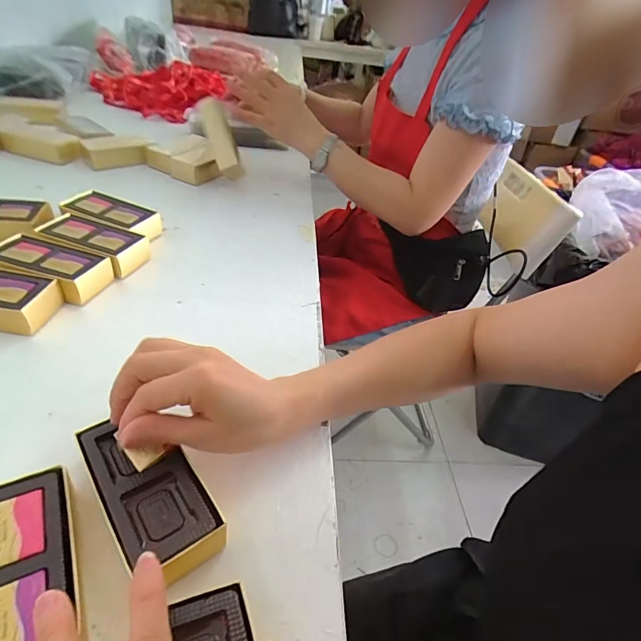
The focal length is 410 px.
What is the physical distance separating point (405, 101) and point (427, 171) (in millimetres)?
282

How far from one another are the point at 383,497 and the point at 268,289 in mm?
798

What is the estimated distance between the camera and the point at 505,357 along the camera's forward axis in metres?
0.335

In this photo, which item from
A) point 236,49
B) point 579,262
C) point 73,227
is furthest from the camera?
point 236,49

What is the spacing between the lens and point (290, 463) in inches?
12.39

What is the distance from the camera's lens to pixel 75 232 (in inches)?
18.80

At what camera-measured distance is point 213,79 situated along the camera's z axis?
97.6 cm

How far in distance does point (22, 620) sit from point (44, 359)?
226mm

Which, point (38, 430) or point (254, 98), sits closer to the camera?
point (38, 430)

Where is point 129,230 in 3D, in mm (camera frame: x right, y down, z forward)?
(-232, -109, 502)

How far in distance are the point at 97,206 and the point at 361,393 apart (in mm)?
426

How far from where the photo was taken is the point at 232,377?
27.1 cm

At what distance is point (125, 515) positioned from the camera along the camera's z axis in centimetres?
24.4

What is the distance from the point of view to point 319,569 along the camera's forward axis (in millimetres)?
264

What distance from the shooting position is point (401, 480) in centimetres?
112.0

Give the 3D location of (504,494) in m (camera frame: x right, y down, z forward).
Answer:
(0.496, 0.472, 1.121)

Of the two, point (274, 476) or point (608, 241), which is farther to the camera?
point (608, 241)

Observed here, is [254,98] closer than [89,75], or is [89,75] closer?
[254,98]

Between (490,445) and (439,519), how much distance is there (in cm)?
31.3

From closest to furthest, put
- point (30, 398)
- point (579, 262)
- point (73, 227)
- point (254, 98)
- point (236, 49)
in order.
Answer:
point (30, 398) → point (73, 227) → point (254, 98) → point (579, 262) → point (236, 49)

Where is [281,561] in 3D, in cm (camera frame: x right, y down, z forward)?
(-2.6, 15.6, 26.4)

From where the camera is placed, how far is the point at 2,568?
0.214 metres

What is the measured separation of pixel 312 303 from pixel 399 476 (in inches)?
32.25
